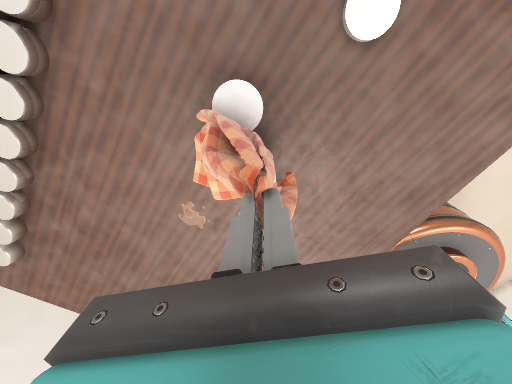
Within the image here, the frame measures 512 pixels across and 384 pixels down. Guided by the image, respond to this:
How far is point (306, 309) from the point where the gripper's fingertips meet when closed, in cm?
10.4

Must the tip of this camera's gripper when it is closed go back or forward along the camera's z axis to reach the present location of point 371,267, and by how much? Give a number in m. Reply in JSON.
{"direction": "back", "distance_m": 0.096}

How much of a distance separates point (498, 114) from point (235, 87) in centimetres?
41.2

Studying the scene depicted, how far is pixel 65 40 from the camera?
306mm

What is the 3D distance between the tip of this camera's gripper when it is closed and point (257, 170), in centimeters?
2.9

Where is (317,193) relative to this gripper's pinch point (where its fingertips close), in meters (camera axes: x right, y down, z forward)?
(0.113, -0.005, 0.249)

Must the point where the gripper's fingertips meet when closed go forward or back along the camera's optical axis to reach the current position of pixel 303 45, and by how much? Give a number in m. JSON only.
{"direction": "forward", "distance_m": 0.146}

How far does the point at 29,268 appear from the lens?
1.704 ft

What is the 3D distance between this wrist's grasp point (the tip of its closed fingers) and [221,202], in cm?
27.5

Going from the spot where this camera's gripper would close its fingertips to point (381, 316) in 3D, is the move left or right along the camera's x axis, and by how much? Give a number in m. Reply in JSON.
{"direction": "right", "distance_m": 0.022}

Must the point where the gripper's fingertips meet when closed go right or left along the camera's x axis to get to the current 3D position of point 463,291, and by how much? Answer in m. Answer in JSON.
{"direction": "right", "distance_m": 0.040}

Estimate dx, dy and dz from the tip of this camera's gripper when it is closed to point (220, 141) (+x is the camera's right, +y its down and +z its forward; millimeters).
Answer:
(-39, -56, 51)

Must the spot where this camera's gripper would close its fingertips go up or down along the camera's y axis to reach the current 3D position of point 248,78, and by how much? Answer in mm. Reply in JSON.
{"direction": "up", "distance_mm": 180}

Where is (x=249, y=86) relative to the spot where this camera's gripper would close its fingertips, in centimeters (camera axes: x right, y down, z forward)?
(-1.3, -14.1, 11.3)

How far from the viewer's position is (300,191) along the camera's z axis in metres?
0.401

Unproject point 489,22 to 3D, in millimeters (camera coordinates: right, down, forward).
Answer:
(312, -227, 281)

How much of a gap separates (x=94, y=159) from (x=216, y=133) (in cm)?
31.6

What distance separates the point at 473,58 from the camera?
0.299 m

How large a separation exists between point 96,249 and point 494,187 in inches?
72.25

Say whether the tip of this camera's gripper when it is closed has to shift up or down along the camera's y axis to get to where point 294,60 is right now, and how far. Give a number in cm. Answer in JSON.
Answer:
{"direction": "up", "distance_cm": 20.0}
